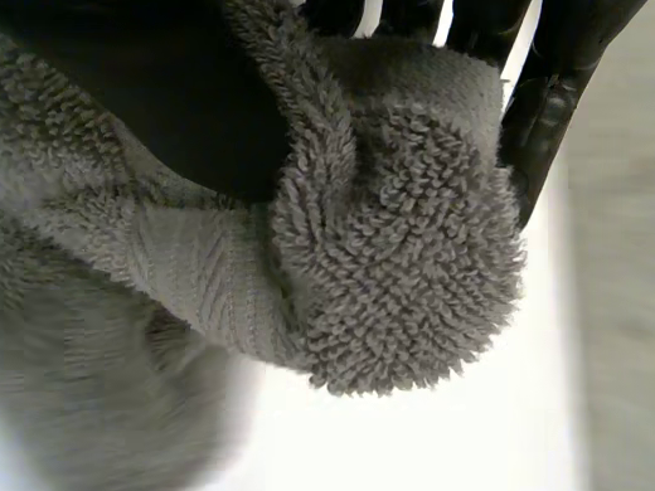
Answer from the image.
[request] How far away from the viewer does point (601,315) sit?
[reply] 605 millimeters
[request] Checking: how far is point (624,296) from my camera right now?
[reply] 588 millimeters
[request] How far away does point (617,432) sit from the point where this was shot?
[reply] 586 millimeters
[request] Distance from camera to point (649,205): does it exceed 1000 millimeters? (yes/no)
[reply] no
[request] Point (617,432) and point (601,315): distance?
[reply] 138 millimeters
[request] Need depth of point (577,471) from the camera.
[reply] 569 millimeters
[request] Camera distance of point (562,169)?
[reply] 639 millimeters
